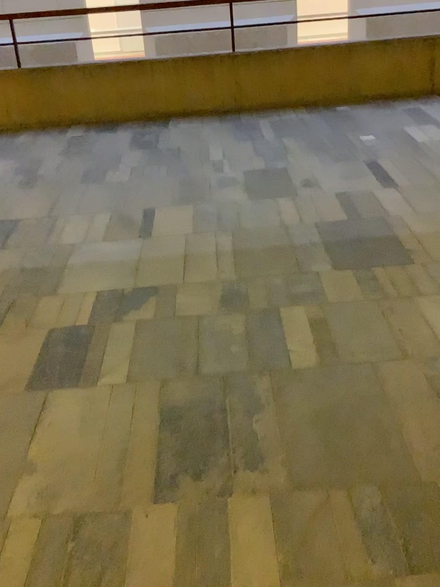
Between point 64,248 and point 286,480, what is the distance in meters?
2.08

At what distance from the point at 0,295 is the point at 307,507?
187cm

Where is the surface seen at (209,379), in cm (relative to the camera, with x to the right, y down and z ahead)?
(-4, 29, 246)

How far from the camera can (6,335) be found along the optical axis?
285cm

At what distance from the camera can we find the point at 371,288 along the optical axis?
2970 millimetres

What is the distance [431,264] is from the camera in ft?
10.2

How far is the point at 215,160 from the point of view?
4.90 meters

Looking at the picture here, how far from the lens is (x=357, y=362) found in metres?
2.48

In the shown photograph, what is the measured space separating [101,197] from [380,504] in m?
2.95

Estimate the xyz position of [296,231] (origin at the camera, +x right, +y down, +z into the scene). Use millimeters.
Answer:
(389, -316, 3603)

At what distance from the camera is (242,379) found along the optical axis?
2.44 m

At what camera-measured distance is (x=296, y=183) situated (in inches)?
169

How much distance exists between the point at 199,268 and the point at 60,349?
32.5 inches

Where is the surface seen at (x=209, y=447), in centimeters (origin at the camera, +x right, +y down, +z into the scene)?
(-3, 45, 213)

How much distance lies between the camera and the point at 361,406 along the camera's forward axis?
225 cm

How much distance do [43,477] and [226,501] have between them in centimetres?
54

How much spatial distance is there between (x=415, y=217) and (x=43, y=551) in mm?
2543

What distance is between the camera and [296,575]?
169 cm
